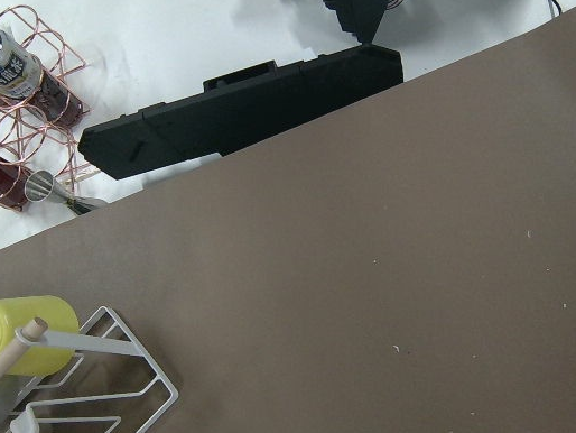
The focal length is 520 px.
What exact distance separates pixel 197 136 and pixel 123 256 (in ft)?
0.545

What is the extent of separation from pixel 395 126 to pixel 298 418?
313 mm

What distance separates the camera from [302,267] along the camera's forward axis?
53.6cm

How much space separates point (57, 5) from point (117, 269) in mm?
550

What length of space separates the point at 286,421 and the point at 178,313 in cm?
15.9

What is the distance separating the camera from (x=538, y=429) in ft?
1.444

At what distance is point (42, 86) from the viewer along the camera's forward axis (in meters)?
0.702

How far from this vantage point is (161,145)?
638 millimetres

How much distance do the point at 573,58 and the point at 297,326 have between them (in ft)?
1.280

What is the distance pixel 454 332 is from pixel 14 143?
66.7 cm

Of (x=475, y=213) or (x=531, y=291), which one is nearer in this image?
(x=531, y=291)

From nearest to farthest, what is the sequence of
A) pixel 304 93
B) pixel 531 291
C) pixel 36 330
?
pixel 36 330, pixel 531 291, pixel 304 93

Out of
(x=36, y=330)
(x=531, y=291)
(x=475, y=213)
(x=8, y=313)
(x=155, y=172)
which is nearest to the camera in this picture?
(x=36, y=330)

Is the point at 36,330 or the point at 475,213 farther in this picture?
the point at 475,213

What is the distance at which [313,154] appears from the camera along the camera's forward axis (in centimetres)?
57.0

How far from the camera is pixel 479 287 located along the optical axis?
487 mm

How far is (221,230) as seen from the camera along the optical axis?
571mm

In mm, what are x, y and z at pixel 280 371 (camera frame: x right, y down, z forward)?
(-7, 152, 510)

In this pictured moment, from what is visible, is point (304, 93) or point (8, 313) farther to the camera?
point (304, 93)

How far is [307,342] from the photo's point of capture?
1.678 feet

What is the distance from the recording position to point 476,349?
0.471 metres

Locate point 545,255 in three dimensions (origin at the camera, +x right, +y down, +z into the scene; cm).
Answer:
(23.8, 3.6, 48.0)

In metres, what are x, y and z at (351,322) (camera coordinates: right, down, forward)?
(0.062, 0.103, 0.507)
